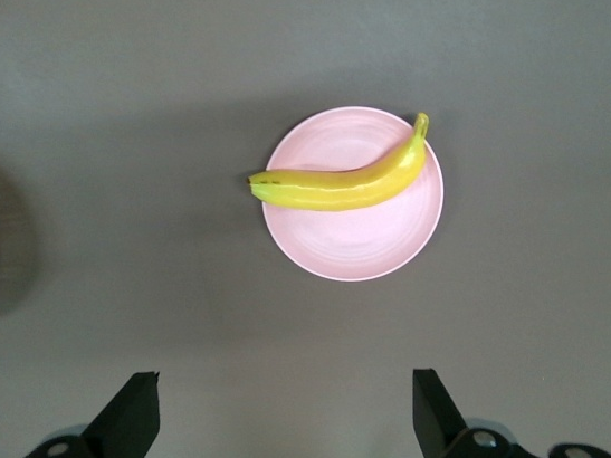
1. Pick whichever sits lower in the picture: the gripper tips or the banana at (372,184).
the gripper tips
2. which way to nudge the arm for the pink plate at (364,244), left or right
right
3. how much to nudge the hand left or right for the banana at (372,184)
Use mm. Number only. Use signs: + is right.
74
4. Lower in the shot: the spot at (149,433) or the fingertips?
the spot at (149,433)
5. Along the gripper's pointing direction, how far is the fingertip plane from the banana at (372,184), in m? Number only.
0.293
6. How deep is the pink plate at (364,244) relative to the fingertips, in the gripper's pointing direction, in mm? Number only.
340
